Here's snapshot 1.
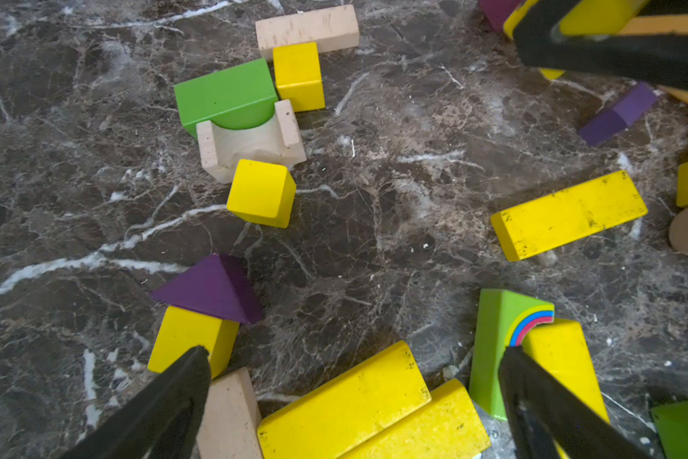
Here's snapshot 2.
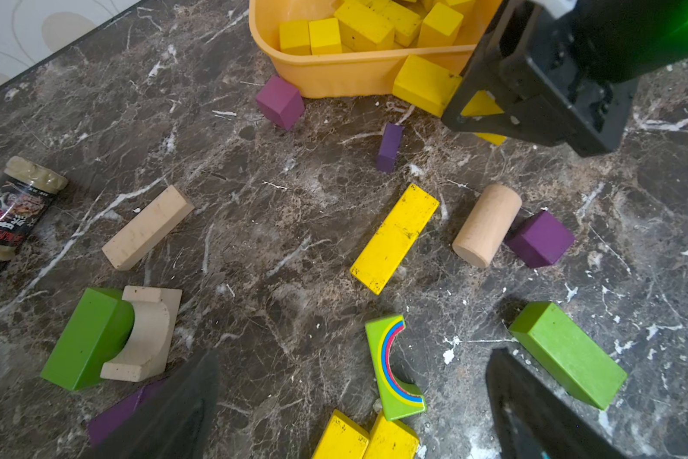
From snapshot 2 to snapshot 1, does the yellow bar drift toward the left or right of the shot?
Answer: right
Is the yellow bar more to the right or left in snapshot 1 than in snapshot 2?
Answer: right
